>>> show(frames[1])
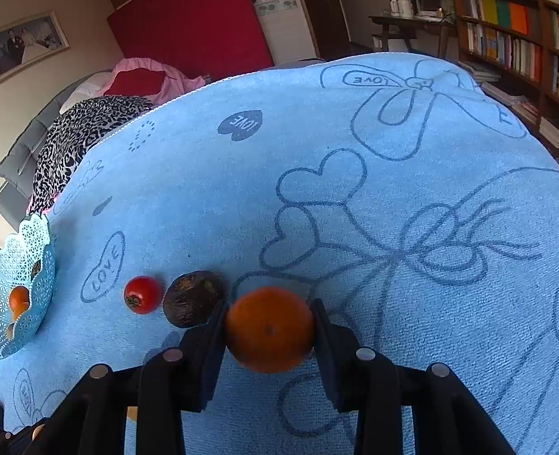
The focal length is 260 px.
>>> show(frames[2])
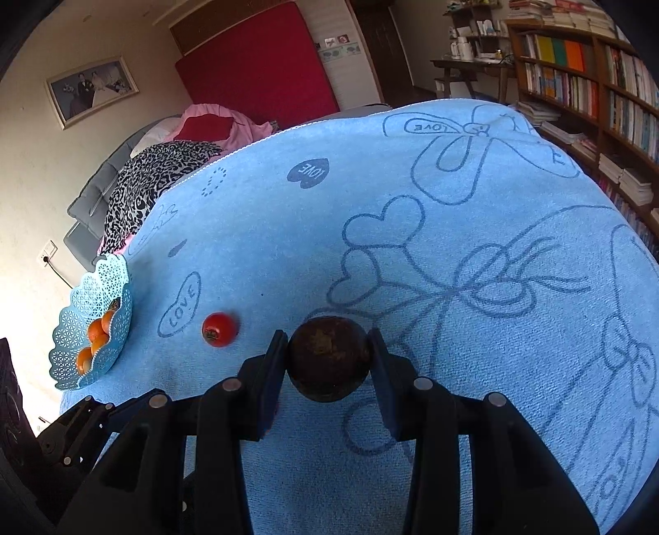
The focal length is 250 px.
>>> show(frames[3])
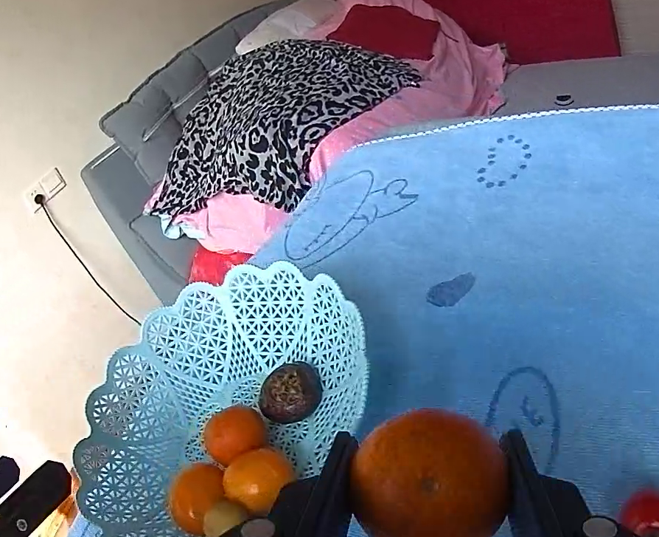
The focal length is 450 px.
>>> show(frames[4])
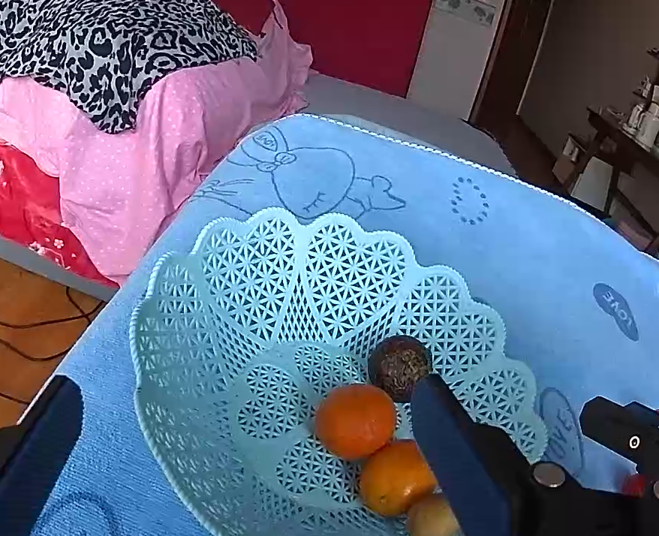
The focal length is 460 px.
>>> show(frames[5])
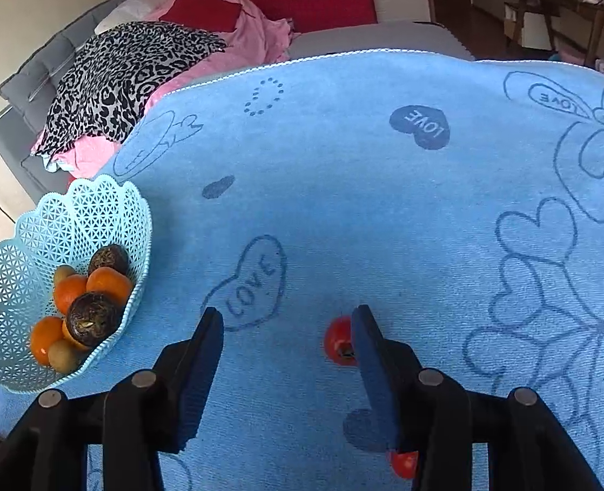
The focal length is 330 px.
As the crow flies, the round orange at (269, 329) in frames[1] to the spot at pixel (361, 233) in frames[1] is 3.7 inches.
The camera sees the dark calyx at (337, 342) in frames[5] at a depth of 6.9 inches.
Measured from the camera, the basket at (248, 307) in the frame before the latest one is 10.3 inches away.
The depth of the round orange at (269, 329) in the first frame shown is 3.8 inches.
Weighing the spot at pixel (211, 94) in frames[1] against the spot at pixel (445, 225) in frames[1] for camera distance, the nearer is the spot at pixel (445, 225) in frames[1].
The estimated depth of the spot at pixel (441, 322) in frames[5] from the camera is 7.4 inches.
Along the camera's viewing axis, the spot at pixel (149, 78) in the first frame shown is 61.7 inches out.
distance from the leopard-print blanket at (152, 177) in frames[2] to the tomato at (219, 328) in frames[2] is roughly 50.6 inches
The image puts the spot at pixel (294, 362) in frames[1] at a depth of 3.9 inches.
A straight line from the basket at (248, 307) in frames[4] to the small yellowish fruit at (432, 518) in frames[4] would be 6.0 inches long.
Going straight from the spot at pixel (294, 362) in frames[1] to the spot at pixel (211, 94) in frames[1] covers 16.6 inches.
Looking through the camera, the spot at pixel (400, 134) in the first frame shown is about 8.3 inches away.
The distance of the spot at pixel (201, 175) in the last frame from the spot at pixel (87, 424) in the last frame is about 12.2 inches.
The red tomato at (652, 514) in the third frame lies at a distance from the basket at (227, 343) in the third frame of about 11.6 inches.
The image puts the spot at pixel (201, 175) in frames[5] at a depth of 13.3 inches.
